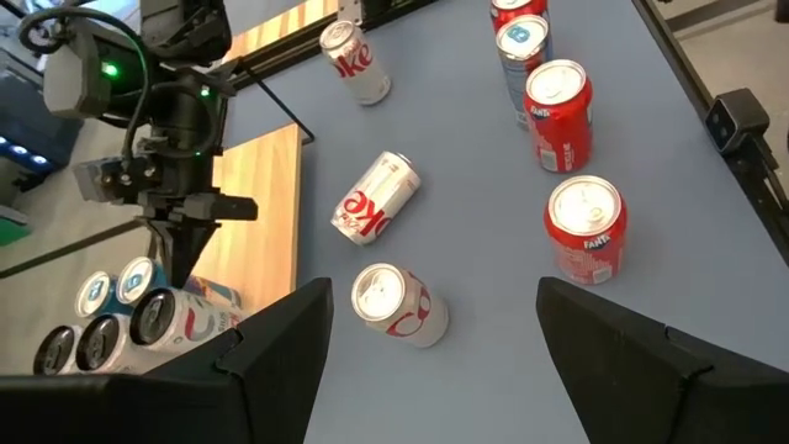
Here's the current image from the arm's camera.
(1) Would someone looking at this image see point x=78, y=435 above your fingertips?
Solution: no
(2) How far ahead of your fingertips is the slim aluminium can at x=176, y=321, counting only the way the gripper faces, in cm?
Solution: 20.9
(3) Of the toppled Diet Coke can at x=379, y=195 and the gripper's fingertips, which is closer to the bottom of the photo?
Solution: the gripper's fingertips
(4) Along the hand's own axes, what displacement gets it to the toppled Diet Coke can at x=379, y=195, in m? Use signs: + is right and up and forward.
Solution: (-0.035, -0.077, 0.376)
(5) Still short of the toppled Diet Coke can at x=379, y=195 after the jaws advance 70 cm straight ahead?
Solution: no
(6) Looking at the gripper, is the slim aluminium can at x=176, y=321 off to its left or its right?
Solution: left
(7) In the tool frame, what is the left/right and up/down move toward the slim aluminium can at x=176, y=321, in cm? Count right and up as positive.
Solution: (-21.1, -14.8)
